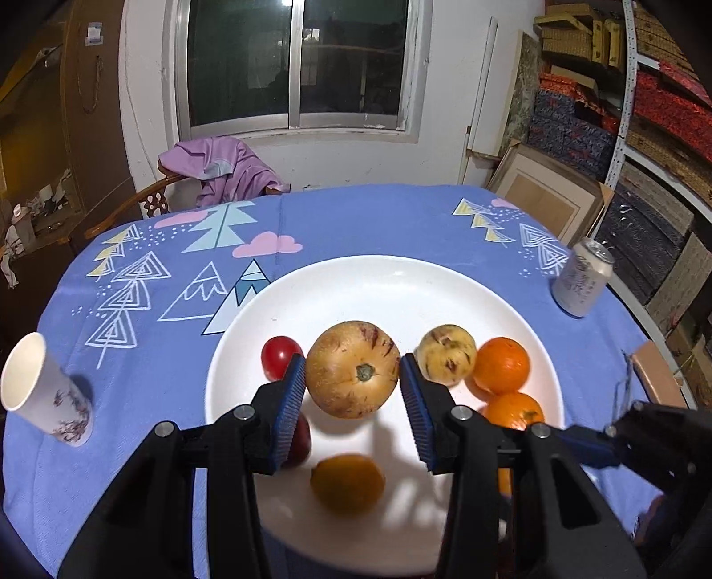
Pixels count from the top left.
1. If the camera focused exactly on the pale yellow-brown round fruit at 354,370, would the tomato at 281,356 be blurred because it lies in front of the focus or behind the focus?
behind the focus
2. If a portrait-mode effect kept the foreground crisp and blurred the background, which of the tomato at 281,356 or the pale yellow-brown round fruit at 354,370 would end up sharper?
the pale yellow-brown round fruit
